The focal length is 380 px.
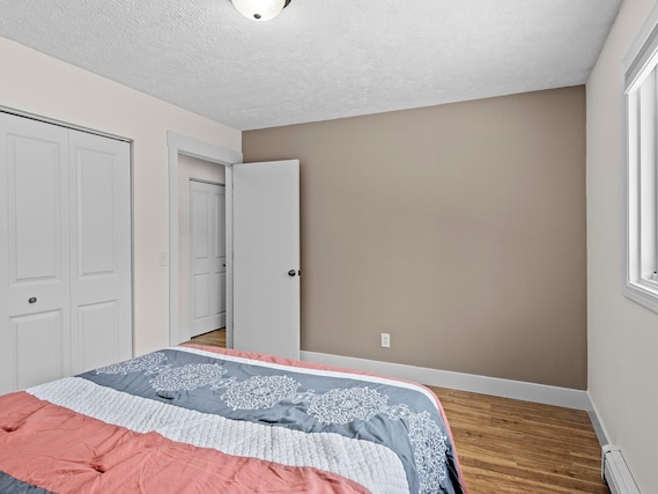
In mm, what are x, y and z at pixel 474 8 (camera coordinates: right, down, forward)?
(734, -1197, 1862)

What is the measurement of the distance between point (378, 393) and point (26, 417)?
1274 mm

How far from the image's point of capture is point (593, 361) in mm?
2497

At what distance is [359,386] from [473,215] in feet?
6.60

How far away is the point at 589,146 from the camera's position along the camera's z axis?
8.47 feet

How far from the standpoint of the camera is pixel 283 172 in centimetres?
372

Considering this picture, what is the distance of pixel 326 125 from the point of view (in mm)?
3672

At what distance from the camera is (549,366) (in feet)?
9.23

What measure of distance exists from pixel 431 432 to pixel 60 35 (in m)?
2.82

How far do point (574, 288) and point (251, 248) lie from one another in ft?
9.46

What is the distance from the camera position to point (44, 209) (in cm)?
246

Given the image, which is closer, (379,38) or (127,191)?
(379,38)

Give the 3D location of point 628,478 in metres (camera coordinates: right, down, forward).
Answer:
(1.33, 1.02, 1.61)

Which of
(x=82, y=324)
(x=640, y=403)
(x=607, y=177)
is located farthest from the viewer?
(x=82, y=324)

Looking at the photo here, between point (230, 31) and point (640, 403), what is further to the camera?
point (230, 31)

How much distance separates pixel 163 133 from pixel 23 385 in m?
2.06

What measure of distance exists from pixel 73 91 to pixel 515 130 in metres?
3.21

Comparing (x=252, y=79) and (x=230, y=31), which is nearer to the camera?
(x=230, y=31)

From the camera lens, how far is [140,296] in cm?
307

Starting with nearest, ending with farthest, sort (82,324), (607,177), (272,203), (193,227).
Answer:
(607,177), (82,324), (272,203), (193,227)

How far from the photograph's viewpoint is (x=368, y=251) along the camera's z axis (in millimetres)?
3483

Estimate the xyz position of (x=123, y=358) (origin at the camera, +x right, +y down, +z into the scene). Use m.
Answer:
(-1.57, 0.85, 2.95)

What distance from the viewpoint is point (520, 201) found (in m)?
2.90
